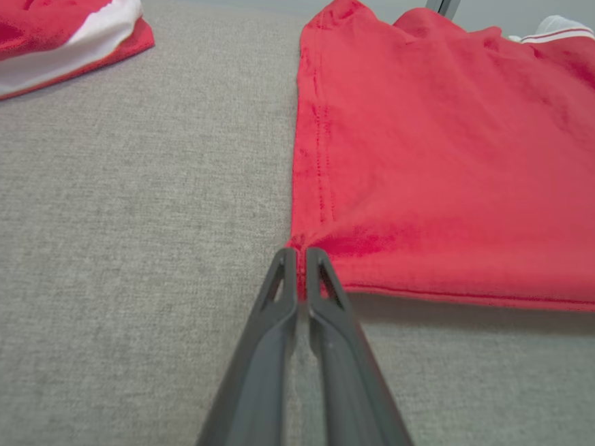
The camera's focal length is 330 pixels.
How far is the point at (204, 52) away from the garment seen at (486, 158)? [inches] 7.9
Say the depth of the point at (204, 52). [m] 0.239
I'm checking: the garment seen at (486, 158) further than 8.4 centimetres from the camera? Yep.
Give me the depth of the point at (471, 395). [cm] 11.5
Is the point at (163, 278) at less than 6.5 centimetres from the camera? Nope.
